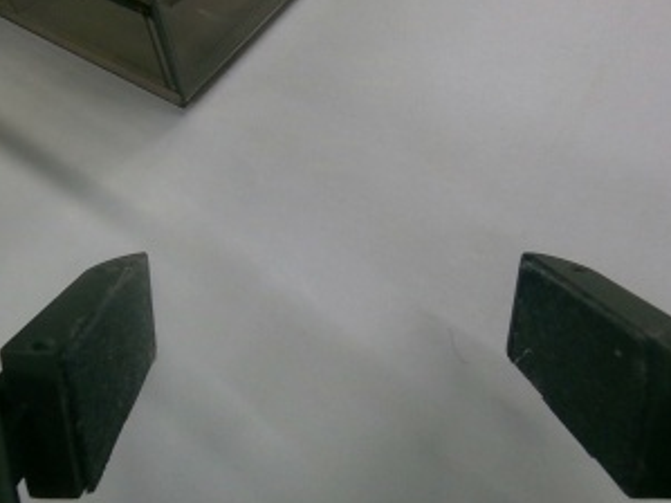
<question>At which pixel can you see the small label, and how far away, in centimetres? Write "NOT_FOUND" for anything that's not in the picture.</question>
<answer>NOT_FOUND</answer>
